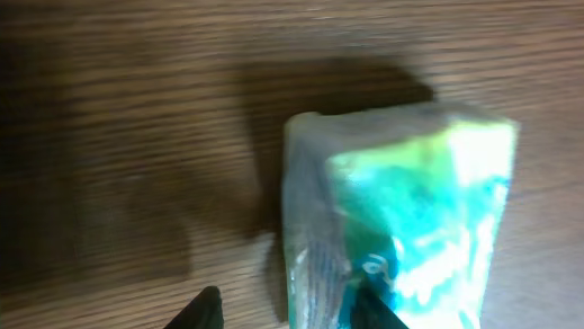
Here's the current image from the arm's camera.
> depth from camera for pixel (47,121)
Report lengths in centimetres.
8.3 cm
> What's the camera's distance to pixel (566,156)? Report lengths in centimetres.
13.9 cm
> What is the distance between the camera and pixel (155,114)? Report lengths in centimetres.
8.9 cm
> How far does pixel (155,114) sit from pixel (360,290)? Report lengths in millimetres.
65 mm
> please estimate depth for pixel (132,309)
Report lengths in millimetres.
103 mm
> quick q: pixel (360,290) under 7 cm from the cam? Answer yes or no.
No
